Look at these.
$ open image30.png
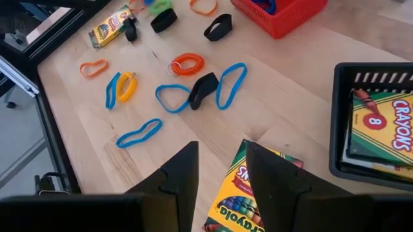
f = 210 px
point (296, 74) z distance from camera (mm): 277
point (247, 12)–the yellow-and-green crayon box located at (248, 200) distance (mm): 278
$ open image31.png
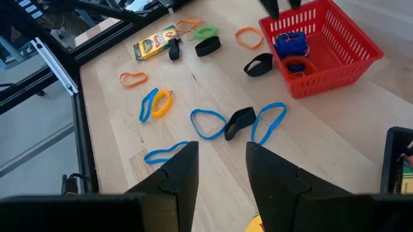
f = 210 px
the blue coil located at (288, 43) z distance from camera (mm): 336
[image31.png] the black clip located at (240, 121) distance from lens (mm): 302
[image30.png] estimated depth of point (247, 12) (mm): 332
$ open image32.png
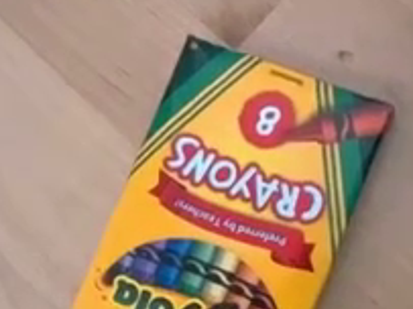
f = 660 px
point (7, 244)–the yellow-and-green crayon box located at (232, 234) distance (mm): 82
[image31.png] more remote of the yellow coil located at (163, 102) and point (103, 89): point (103, 89)
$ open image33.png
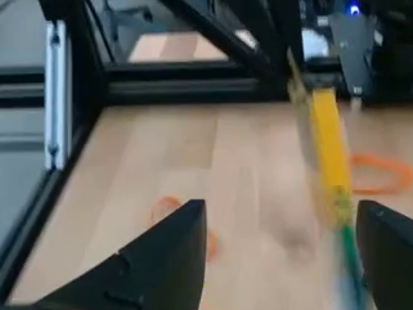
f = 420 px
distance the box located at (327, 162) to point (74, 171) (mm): 334
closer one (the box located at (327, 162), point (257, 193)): box located at (327, 162)
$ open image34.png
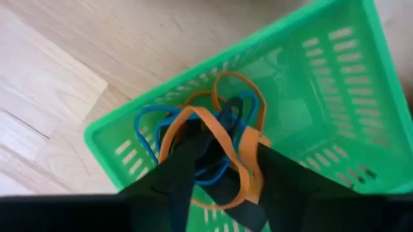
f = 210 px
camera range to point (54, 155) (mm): 170
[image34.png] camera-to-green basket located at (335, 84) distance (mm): 136
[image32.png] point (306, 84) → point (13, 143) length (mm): 105
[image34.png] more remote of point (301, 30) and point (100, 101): point (100, 101)
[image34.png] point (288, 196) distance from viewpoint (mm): 69
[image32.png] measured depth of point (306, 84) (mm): 205
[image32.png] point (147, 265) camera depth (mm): 206
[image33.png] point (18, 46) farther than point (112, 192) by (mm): 2131
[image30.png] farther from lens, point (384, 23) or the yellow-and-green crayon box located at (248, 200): point (384, 23)
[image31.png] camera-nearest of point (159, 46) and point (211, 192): point (211, 192)
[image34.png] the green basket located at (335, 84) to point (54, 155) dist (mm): 219
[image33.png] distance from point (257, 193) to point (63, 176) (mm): 197
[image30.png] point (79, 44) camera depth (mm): 506
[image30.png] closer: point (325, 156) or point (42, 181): point (325, 156)
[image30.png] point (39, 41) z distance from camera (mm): 544
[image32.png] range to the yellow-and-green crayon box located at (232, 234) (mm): 200
